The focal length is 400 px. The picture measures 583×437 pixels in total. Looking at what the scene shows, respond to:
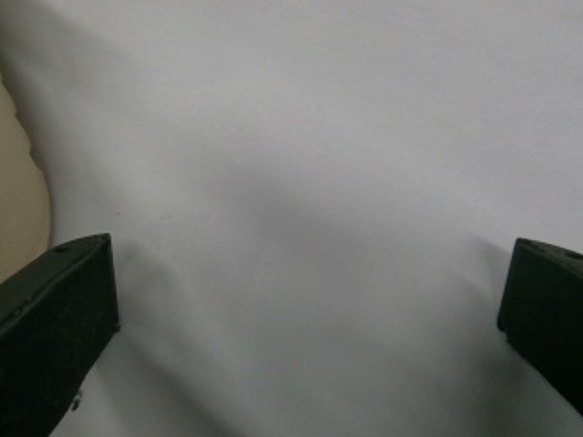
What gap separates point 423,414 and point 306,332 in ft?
0.125

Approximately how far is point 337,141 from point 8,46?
127 mm

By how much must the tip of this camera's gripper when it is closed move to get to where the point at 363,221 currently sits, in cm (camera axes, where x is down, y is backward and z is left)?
(-0.6, -1.1, -2.0)

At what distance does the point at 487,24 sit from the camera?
0.153 m

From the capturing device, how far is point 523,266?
0.087m

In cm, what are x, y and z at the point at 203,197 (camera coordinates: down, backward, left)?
(-0.7, -12.2, 2.8)

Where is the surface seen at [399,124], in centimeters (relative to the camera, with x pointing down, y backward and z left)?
(-3.1, -13.5, -3.6)

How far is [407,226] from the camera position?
0.124 m

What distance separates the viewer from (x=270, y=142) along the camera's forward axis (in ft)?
0.425

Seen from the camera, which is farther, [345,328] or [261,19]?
[261,19]

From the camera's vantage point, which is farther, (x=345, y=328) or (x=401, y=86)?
(x=401, y=86)

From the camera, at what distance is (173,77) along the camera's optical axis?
0.137 metres

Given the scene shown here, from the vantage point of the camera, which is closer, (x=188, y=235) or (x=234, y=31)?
(x=188, y=235)

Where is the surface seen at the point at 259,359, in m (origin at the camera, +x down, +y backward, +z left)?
(0.040, -0.111, 0.009)

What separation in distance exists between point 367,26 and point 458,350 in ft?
0.383

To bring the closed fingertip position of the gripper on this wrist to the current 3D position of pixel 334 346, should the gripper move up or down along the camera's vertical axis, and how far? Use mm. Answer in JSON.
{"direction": "down", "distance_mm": 30}

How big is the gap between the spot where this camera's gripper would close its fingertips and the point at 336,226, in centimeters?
1.6

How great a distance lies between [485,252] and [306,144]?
0.064 m

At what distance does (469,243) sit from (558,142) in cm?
4.7

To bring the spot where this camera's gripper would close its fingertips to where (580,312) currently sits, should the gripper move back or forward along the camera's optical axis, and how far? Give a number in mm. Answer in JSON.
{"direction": "back", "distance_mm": 37}

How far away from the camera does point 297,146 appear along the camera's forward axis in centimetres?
12.9

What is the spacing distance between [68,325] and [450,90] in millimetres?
135

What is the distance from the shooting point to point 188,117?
0.131 metres

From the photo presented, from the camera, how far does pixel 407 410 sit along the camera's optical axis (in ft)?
0.360

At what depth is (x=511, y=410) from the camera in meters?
0.090
